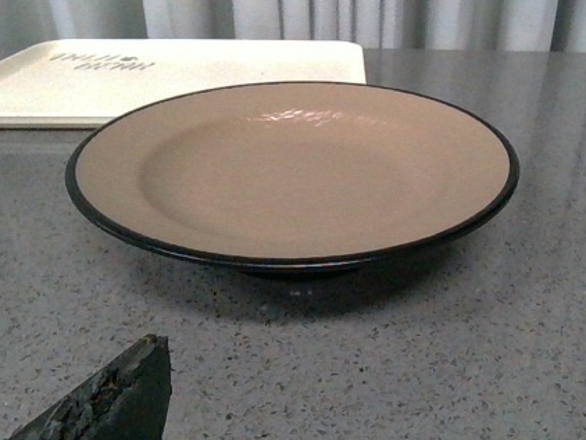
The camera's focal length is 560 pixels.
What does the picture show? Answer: A shallow tan plate with a black rim sits on a grey speckled surface, with a cream tray behind it and a dark gripper tip in the corner.
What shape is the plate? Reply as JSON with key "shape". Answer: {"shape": "round"}
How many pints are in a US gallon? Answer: There are 8 pints in a US gallon.
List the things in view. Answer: There is a plate, a cream tray, a grey speckled surface, pale folds like a curtain behind, and a dark gripper tip at the bottom left.
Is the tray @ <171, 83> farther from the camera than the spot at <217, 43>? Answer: no
